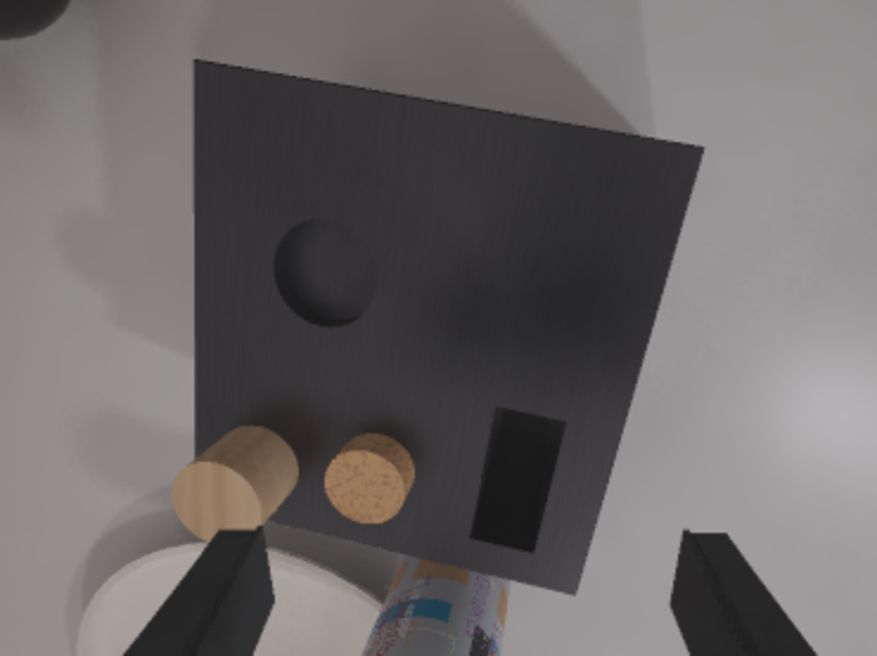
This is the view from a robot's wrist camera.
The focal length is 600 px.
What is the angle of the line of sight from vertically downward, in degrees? 19
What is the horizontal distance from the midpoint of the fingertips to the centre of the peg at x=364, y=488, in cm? 4
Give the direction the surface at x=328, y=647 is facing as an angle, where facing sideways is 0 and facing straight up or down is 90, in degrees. 90
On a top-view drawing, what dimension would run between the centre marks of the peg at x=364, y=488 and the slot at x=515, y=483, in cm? 4
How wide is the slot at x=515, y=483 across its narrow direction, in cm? 2
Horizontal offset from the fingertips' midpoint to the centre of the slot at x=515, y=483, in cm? 2
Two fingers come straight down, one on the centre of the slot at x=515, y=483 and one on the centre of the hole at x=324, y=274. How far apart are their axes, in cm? 8
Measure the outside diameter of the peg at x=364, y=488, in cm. 2
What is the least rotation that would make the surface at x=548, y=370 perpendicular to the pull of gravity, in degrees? 0
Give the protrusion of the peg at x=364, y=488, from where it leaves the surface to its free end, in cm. 1
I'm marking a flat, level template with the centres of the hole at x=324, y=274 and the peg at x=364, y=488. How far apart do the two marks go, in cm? 6
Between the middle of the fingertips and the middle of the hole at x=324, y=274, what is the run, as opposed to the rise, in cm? 6
